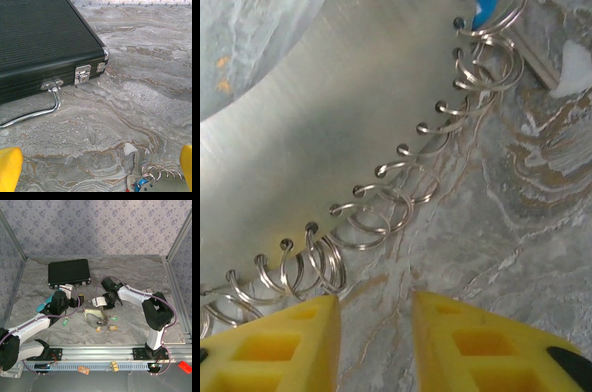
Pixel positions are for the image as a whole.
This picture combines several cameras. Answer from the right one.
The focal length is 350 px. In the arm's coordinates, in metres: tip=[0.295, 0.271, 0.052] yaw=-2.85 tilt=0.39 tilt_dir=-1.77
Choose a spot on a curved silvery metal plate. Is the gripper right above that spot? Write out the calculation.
Curved silvery metal plate: pixel (289, 112)
Spot straight below the gripper: (356, 264)
Offset right in the image ≈ -0.021 m
Offset up in the image ≈ 0.053 m
Image right, in the arm's axes = (cos(yaw), sin(yaw)) = (cos(-2.85), sin(-2.85)) = (-0.958, -0.287)
Image up, in the arm's axes = (-sin(yaw), cos(yaw)) = (0.287, -0.958)
Move = offset right × image right + offset up × image up = -0.021 × (-0.958, -0.287) + 0.053 × (0.287, -0.958) = (0.035, -0.045) m
New position = tip + move = (0.295, 0.271) + (0.035, -0.045) = (0.330, 0.226) m
Length of the move = √(0.035² + (-0.045)²) = 0.057 m
Lined up (within 0.02 m)? 0.057 ≥ 0.02, so no
